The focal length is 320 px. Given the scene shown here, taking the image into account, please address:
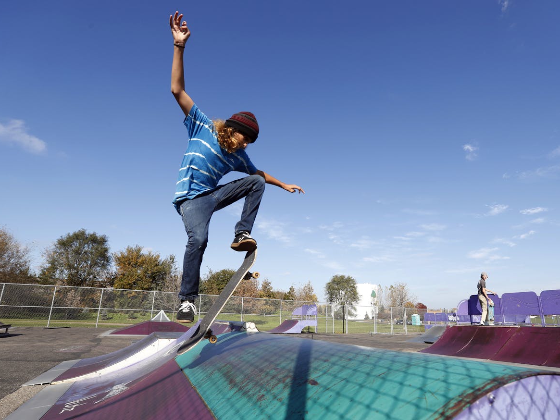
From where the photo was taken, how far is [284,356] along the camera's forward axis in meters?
1.99

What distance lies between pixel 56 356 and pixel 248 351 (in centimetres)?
742

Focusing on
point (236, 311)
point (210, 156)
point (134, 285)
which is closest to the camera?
point (210, 156)

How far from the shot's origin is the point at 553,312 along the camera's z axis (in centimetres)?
939

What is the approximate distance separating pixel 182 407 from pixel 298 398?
87cm

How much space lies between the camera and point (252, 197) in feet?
9.34

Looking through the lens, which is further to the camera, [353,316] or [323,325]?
[353,316]

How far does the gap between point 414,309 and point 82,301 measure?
24.2 meters

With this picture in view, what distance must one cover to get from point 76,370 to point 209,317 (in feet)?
11.0

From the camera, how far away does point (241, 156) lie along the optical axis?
289cm

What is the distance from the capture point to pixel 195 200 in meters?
2.58

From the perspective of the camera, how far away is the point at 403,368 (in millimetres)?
1281

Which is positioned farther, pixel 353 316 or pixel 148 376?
pixel 353 316

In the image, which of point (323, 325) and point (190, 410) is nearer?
point (190, 410)

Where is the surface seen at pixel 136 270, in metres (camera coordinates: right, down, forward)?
(-15.71, 6.68, 35.84)

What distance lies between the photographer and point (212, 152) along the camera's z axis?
269 centimetres

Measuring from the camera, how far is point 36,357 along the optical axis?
24.1 feet

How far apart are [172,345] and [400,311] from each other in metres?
26.9

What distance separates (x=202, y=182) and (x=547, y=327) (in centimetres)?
846

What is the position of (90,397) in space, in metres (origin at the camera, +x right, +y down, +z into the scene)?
(-1.86, 1.85, 3.24)

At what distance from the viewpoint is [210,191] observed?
8.80 ft

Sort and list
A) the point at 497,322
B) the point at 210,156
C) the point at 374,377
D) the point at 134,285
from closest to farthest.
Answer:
the point at 374,377 < the point at 210,156 < the point at 497,322 < the point at 134,285

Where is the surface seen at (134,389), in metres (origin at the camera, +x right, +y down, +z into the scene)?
(-1.22, 1.51, 2.74)
